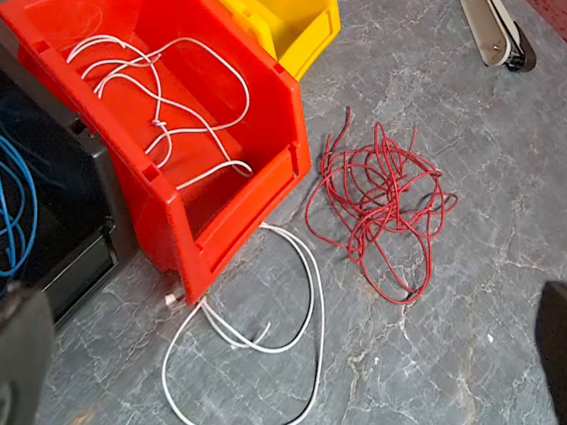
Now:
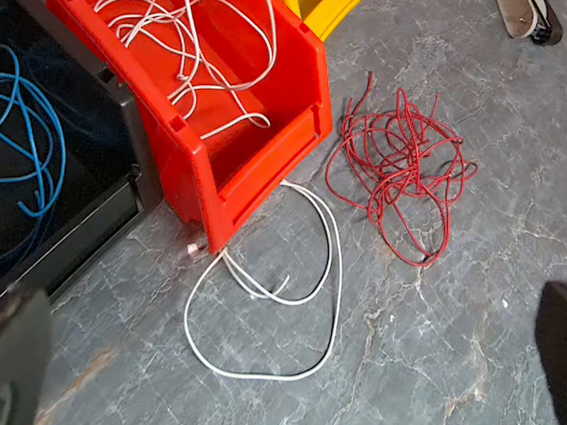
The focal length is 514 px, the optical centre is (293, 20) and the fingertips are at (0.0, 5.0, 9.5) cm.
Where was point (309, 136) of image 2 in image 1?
[287, 176]
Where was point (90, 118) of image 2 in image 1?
[63, 170]
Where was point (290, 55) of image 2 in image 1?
[265, 95]
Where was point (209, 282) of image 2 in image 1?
[187, 334]
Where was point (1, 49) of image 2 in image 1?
out of view
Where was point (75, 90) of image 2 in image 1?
[46, 142]
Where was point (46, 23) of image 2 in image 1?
[15, 76]
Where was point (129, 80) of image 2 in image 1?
[101, 130]
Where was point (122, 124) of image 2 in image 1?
[95, 175]
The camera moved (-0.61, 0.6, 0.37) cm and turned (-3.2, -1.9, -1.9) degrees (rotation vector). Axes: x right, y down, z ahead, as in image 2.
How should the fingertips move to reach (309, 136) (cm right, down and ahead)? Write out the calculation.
Same point in image 1: (287, 176)
Lens distortion: small, but non-square pixels can throw off triangulation
Depth by eye ≈ 34.7 cm
Right of the camera ≈ 1.1 cm
Down from the camera ≈ 7.3 cm
Offset = (right, down, depth) - fingertips = (1.1, 7.3, 34.7) - (0.0, 5.0, 9.5) = (1.1, 2.3, 25.2) cm
If I closed now, would that point be between the fingertips? no
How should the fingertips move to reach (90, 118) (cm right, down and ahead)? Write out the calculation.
Same point in image 1: (63, 170)
Lens distortion: small, but non-square pixels can throw off triangulation
Depth by eye ≈ 27.3 cm
Right of the camera ≈ -10.8 cm
Down from the camera ≈ 4.9 cm
Offset = (right, down, depth) - fingertips = (-10.8, 4.9, 27.3) - (0.0, 5.0, 9.5) = (-10.8, -0.1, 17.8) cm
If I closed now, would that point be between the fingertips? no
